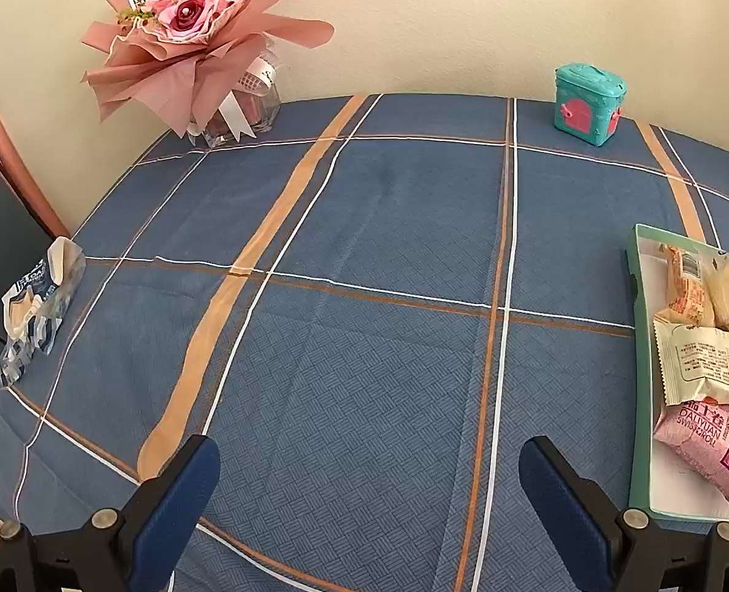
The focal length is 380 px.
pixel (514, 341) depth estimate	24.9cm.
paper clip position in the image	Paper clip not found.
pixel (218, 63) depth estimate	37.0cm.
